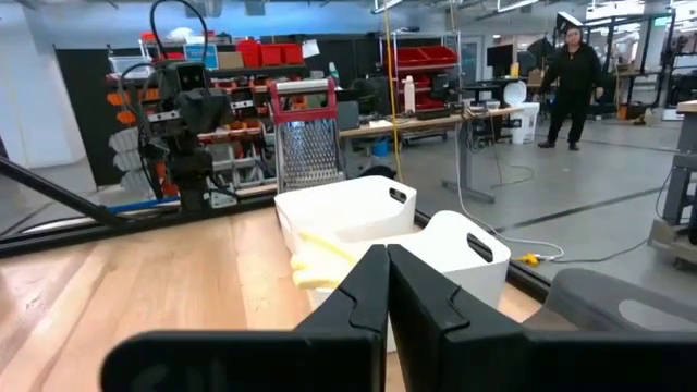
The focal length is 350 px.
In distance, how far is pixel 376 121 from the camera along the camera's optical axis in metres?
2.620

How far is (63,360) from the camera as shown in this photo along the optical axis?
1.180 ft

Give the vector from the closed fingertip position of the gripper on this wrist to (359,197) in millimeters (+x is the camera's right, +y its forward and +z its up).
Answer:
(8, 512, 21)

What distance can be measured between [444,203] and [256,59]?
6.109ft

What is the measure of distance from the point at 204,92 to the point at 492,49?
5.286 m

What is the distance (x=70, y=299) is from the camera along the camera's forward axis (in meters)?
0.470

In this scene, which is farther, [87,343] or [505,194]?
[505,194]

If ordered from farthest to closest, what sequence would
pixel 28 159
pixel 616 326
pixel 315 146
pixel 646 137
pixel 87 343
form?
1. pixel 646 137
2. pixel 28 159
3. pixel 315 146
4. pixel 87 343
5. pixel 616 326

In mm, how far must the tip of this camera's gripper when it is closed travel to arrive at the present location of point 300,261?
218

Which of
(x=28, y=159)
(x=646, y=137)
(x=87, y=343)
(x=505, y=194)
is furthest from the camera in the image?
(x=646, y=137)

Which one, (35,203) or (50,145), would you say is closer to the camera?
(35,203)

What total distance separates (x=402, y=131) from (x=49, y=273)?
2277 mm

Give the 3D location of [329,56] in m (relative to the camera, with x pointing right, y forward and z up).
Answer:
(-0.258, 4.565, 1.852)

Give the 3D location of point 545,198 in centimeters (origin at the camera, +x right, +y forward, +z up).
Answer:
(163.2, 293.4, 0.4)

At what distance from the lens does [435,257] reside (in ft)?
1.499

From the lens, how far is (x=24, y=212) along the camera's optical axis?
3157 mm

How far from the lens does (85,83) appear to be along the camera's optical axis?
10.815 feet

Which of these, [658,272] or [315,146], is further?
[658,272]

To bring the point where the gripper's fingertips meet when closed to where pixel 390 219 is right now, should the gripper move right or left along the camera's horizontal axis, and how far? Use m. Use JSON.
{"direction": "right", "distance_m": 0.048}

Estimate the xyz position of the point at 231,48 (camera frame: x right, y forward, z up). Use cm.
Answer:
(-72.7, 216.8, 92.9)

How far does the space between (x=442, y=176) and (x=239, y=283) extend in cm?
350.5

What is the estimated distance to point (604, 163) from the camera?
12.043 ft

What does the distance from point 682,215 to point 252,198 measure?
2488 millimetres

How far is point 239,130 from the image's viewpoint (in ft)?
7.416

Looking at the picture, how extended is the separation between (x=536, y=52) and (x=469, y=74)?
3.114 feet

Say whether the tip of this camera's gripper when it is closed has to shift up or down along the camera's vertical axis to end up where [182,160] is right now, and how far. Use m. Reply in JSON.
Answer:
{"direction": "up", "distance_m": 0.092}

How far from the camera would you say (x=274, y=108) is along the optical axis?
0.621 m
